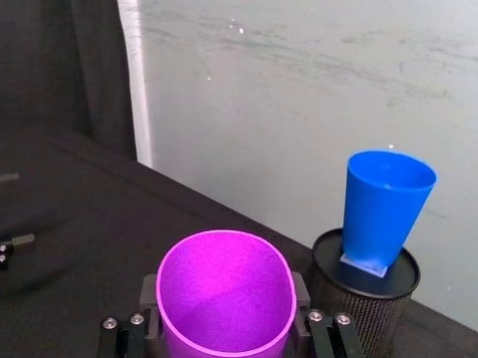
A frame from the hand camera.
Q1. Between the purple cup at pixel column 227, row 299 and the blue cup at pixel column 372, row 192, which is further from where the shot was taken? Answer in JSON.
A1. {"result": "blue cup"}

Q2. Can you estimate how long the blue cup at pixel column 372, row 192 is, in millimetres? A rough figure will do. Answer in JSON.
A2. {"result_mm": 93}

